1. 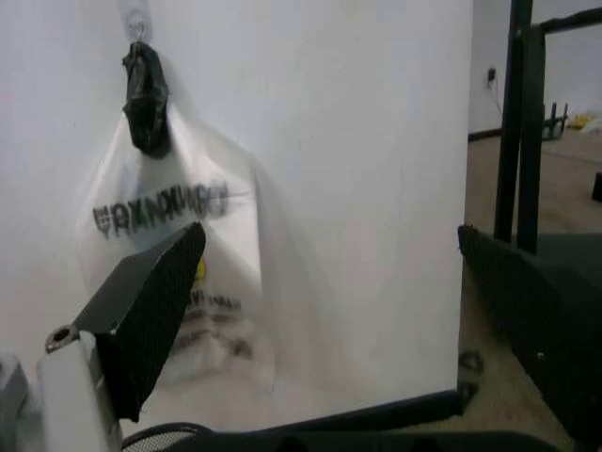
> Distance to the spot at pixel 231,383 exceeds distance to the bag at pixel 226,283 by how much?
12.2 centimetres
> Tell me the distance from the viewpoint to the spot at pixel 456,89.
49.6 centimetres
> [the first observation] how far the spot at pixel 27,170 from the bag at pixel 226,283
34.6 centimetres
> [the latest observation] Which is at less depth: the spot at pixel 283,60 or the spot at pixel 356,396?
the spot at pixel 283,60
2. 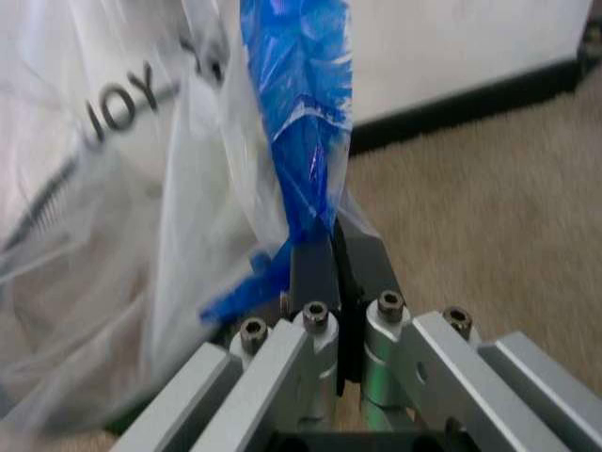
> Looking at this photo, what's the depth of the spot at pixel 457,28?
44.0 centimetres
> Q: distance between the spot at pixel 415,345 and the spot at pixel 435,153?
50.4 centimetres
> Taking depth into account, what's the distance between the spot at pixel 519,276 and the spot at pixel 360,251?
38.0 centimetres
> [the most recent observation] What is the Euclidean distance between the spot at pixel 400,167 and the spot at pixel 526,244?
20.2 centimetres
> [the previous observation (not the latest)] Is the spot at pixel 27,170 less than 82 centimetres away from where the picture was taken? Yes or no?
yes
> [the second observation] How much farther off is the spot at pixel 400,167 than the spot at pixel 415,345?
45.0 centimetres
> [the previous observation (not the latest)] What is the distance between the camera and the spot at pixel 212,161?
47.1 centimetres
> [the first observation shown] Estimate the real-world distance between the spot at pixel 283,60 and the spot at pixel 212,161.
16.0 centimetres
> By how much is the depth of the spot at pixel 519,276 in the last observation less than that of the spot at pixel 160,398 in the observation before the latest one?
21.8 centimetres
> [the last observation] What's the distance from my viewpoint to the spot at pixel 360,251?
10.9 centimetres
